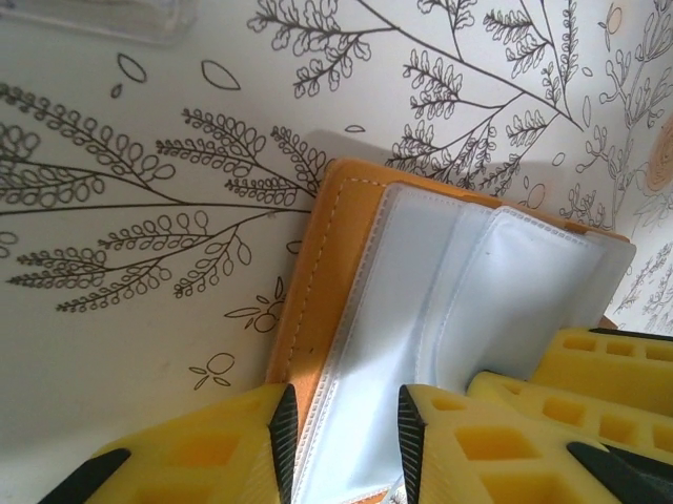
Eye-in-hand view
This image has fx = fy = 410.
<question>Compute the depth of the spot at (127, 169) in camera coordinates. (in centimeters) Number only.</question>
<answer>6.5</answer>
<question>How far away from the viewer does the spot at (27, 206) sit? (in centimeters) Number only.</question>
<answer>5.9</answer>
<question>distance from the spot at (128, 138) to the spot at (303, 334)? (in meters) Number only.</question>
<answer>0.052</answer>
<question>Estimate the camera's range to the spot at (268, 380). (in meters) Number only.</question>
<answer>0.093</answer>
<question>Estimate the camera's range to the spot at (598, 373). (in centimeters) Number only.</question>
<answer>13.1</answer>
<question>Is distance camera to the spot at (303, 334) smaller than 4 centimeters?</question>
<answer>no</answer>
